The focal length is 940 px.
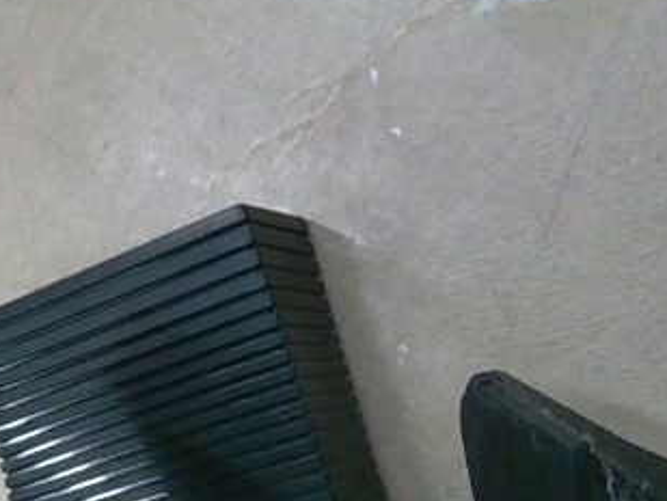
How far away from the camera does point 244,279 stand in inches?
6.25

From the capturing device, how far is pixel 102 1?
0.680 ft

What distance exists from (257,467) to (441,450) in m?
0.036

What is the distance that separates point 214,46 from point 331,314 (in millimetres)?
62

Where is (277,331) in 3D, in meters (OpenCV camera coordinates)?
(-0.010, 0.013, 0.156)

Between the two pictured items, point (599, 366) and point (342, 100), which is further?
point (342, 100)

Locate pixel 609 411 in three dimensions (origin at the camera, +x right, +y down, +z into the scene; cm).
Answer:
(4.6, 2.7, 16.4)

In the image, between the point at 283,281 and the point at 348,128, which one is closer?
the point at 283,281

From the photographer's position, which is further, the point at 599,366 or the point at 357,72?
the point at 357,72

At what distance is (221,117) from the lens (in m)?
0.194

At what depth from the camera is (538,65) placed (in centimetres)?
17.4

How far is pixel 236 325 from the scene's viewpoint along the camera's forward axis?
159mm

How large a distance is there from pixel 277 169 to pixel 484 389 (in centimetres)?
6.5

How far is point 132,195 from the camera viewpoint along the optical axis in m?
0.200

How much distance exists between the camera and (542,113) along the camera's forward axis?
0.566 feet

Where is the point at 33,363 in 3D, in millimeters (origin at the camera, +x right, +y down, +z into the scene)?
(-57, 21, 171)

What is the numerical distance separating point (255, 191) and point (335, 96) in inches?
0.96

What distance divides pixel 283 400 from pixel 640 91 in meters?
0.080

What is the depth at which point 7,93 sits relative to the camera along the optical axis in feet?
0.702

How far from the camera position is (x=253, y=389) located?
0.157 metres

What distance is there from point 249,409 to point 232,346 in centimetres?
1.1
